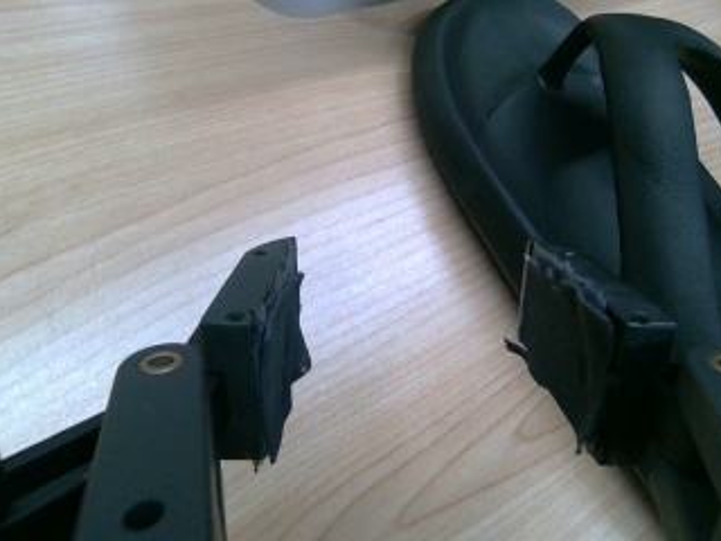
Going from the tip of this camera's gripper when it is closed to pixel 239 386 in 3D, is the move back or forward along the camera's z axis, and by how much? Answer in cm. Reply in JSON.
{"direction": "back", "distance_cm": 3.5}

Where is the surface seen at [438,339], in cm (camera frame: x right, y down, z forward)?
(2.7, 2.4, 16.8)

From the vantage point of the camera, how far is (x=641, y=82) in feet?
0.526

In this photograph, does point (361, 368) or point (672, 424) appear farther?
point (361, 368)

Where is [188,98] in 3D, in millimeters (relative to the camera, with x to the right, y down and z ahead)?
(-65, -64, 183)

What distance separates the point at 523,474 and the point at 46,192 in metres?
0.177

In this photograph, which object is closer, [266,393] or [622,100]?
[266,393]

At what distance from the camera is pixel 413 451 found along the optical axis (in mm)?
151

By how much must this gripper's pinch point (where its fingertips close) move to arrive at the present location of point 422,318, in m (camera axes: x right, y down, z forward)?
(0.011, 0.015, 0.058)

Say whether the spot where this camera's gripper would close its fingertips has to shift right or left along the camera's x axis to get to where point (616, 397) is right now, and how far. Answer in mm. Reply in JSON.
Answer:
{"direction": "right", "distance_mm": 30}

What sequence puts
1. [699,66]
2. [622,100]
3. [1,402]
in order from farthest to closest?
1. [699,66]
2. [622,100]
3. [1,402]

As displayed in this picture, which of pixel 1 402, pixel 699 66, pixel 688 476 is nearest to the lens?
pixel 688 476

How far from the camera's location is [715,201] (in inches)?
7.73

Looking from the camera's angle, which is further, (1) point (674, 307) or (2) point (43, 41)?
(2) point (43, 41)

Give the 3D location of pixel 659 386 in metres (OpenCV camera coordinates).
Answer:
(0.046, 0.018, 0.074)

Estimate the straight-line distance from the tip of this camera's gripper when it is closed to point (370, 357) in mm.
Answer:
55

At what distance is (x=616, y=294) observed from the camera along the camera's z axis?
8.1cm

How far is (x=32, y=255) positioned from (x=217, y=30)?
11.5cm

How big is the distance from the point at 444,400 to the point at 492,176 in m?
0.079

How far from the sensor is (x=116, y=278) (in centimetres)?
14.9

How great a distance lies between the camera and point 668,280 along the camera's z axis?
0.144 meters

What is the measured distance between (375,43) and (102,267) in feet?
0.492

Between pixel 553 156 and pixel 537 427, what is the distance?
0.106m

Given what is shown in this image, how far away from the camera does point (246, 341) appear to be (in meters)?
0.075

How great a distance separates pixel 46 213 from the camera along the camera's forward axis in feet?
0.497

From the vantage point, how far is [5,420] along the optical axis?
0.127m
